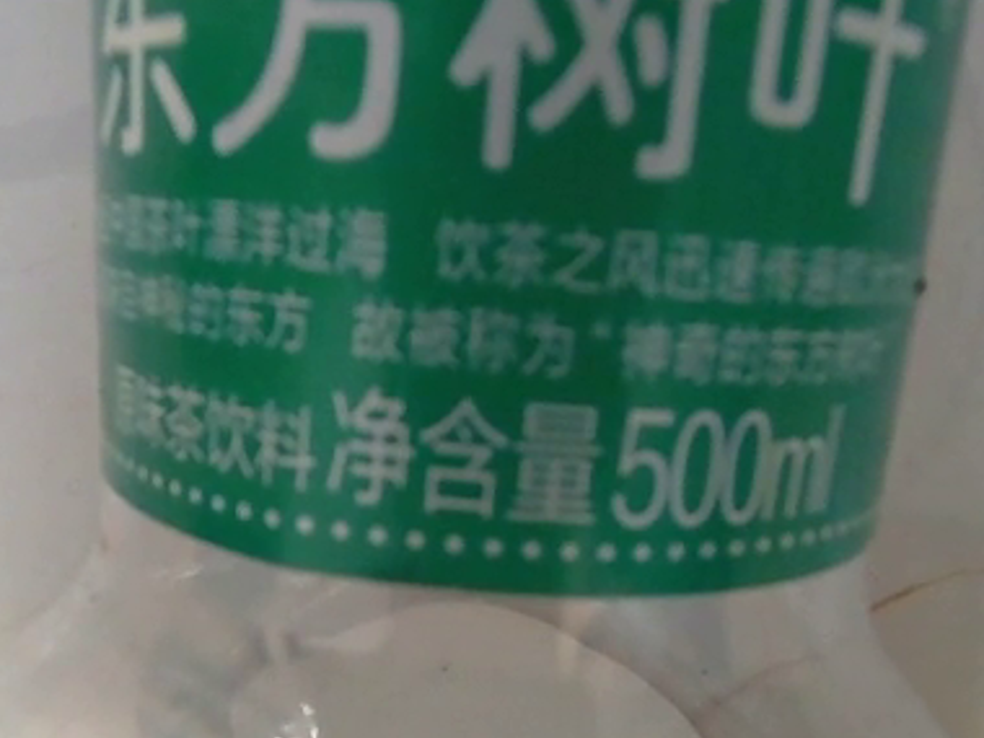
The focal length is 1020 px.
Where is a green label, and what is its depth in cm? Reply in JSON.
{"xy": [519, 187], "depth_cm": 6.3}
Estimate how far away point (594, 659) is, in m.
0.088
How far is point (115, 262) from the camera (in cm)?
8.1
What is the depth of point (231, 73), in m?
0.067
